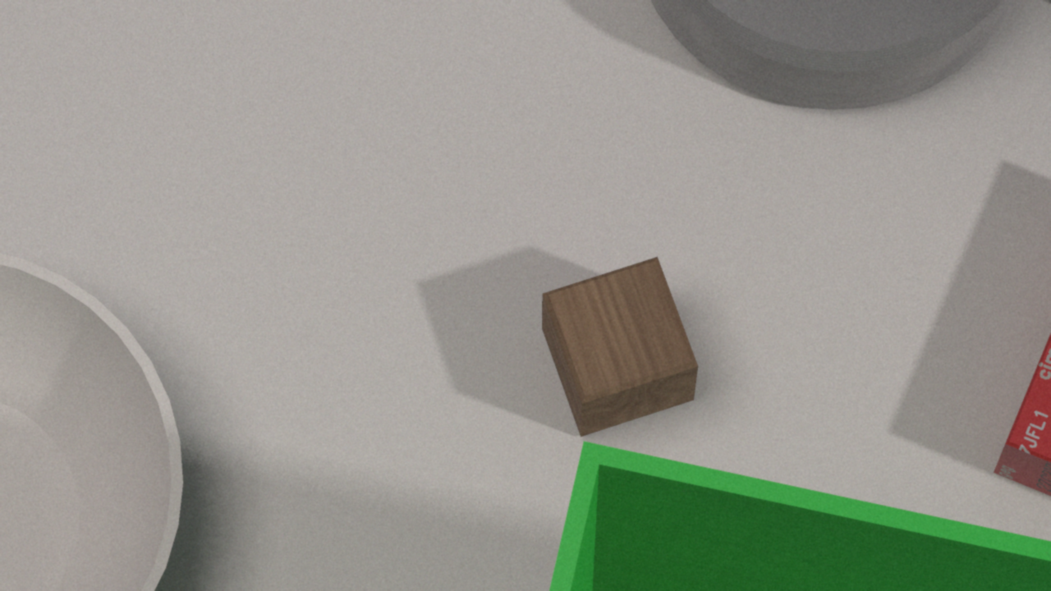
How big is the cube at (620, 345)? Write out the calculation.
Real size ≈ 3.6 cm
Endpoints: (556, 367), (682, 325)
Size in pixels = √((682 - 556)² + (367 - 325)²) = 133 px
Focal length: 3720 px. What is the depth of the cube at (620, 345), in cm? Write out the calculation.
Depth = focal length × real size / size in pixels = 3720 × 3.6 / 133 = 100.7 cm
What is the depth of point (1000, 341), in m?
1.00
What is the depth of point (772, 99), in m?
1.02
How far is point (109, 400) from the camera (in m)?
0.98
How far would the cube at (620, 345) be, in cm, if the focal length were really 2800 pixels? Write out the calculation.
Depth = focal length × real size / size in pixels = 2800 × 3.6 / 133 = 75.8 cm
